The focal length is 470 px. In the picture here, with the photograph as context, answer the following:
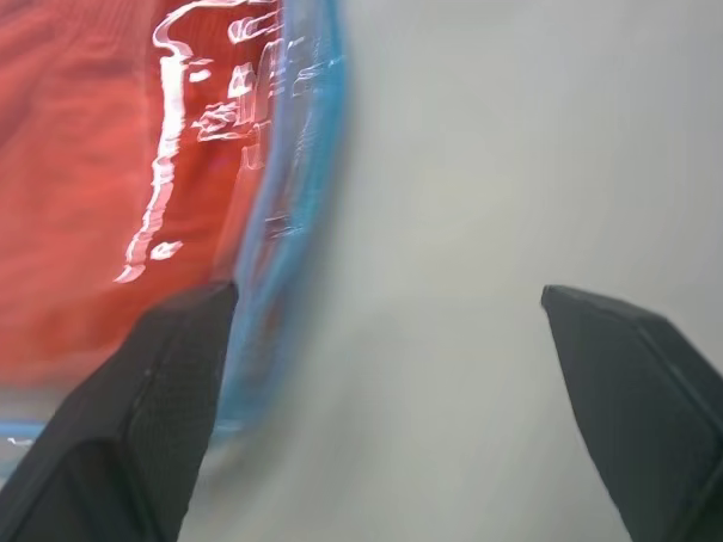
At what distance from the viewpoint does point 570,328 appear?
3.59 inches

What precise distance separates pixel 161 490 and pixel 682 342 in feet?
0.254

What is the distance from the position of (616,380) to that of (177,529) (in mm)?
72

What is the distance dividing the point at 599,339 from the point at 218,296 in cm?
6.8

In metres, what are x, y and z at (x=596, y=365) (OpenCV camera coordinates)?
(0.041, 0.016, 0.081)

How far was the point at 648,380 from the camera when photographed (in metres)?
0.067

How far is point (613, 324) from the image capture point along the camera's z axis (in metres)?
0.076

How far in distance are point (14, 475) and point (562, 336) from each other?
0.299 ft

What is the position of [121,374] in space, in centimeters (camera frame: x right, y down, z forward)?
(-3.2, 1.4, 6.3)

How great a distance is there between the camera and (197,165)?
0.175 meters

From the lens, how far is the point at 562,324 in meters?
0.095

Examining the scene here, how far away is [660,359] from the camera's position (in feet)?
0.216

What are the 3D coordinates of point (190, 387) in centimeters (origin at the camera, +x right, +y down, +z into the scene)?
(-2.7, 1.8, 7.3)

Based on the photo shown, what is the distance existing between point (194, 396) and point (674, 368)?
0.071 meters

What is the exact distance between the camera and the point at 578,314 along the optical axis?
8.8cm

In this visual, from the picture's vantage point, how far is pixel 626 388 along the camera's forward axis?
7.2cm

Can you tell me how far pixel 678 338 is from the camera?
69 mm
